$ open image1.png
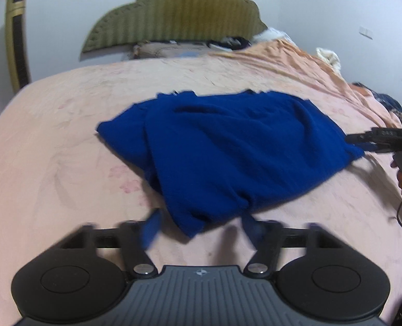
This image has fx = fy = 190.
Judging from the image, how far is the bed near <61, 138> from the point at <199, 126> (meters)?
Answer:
Straight line: 0.205 meters.
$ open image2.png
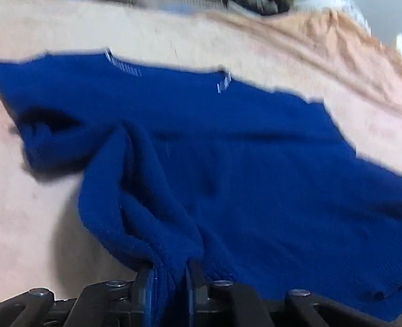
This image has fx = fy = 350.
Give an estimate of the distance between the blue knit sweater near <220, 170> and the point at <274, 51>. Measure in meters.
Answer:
I get 0.563 meters.
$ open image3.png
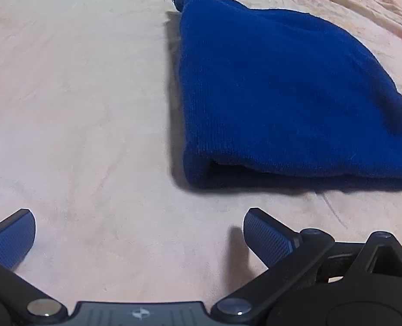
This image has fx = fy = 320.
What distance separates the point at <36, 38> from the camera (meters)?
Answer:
About 0.284 meters.
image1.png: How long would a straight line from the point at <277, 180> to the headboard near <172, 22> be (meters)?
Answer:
Looks like 1.552 meters.
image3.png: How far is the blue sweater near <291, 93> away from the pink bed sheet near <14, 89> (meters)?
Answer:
0.208 meters or so.
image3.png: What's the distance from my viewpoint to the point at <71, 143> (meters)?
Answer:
0.192 meters, roughly.
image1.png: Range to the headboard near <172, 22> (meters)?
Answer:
Looks like 1.224 meters.
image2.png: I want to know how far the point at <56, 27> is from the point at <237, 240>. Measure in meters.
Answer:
Best guess: 0.497 meters.
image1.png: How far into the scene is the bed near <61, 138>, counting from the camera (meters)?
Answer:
Maybe 0.234 meters.
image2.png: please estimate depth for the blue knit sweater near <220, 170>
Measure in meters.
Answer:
The camera is 0.313 meters from the blue knit sweater near <220, 170>.
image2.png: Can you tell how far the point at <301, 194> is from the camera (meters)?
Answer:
Maybe 0.309 meters.
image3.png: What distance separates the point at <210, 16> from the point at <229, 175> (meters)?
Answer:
The distance is about 0.156 meters.
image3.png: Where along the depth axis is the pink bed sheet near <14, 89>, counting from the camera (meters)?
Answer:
It's about 0.219 meters away.
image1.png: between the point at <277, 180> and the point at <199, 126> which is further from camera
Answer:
That's the point at <199, 126>.
